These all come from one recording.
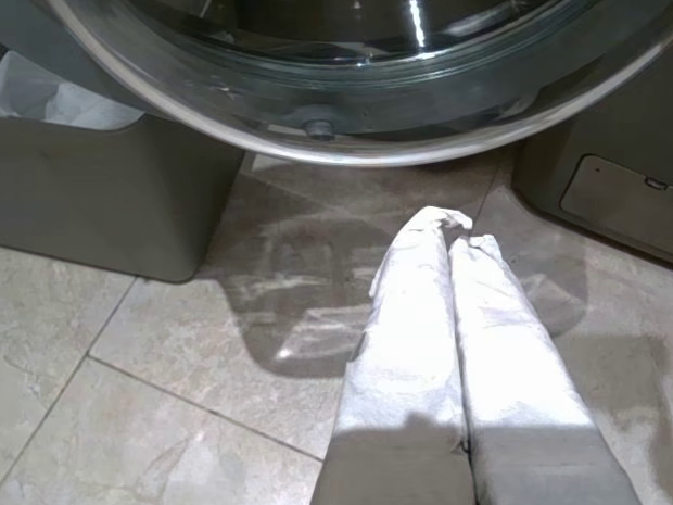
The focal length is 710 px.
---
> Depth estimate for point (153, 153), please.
63 cm or so.
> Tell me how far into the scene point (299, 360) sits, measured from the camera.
About 80 cm from the camera.
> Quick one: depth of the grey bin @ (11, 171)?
It's 68 cm away.
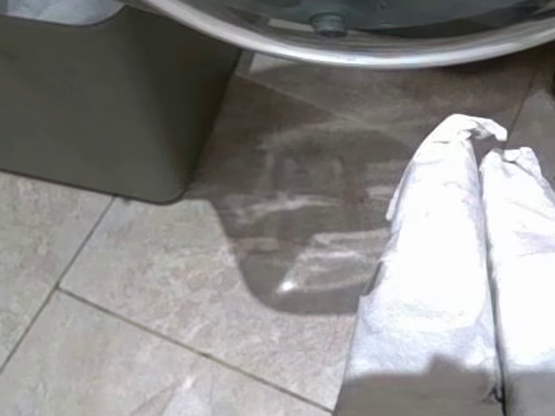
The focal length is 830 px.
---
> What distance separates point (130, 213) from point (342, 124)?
Roughly 24 cm.
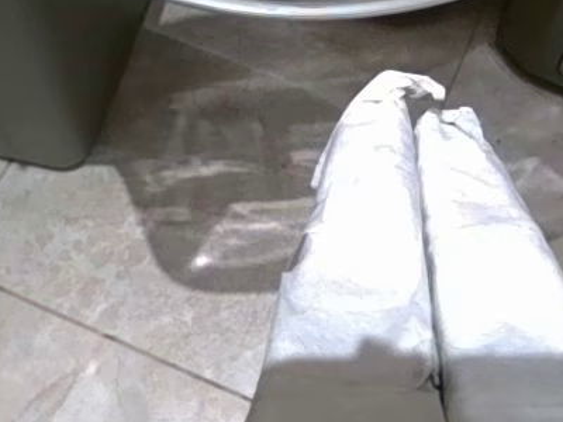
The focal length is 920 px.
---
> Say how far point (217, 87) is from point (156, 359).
Roughly 27 cm in a straight line.
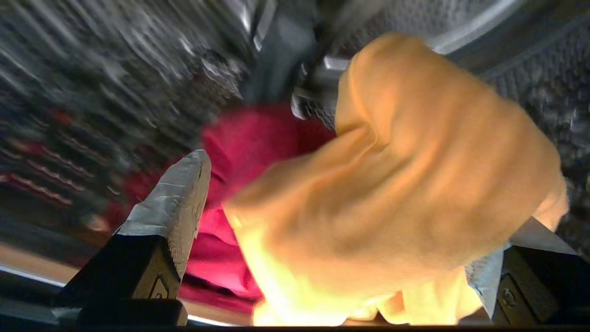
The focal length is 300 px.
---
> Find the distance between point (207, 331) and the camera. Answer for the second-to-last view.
That's 78 cm.
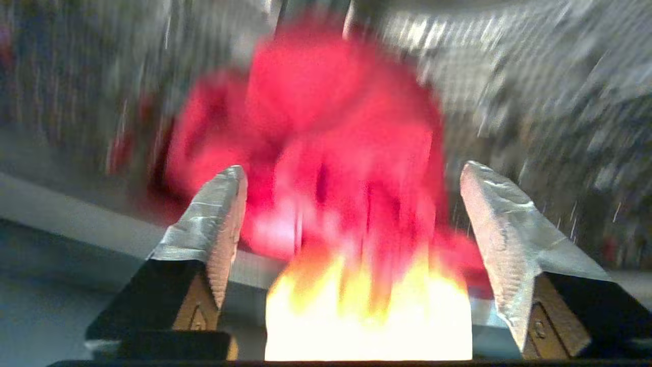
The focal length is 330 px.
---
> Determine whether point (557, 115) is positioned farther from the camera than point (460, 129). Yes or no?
No
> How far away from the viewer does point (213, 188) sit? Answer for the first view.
Somewhere near 82 cm.
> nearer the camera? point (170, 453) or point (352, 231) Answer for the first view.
Point (170, 453) is nearer.
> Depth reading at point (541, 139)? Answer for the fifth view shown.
Roughly 31 cm from the viewpoint.
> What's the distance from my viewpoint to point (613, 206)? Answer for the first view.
Close to 80 cm.
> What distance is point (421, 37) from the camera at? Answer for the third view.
Maybe 91 cm.
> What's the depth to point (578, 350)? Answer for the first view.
80 cm from the camera.
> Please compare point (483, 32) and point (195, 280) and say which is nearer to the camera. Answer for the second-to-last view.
Closer: point (195, 280)
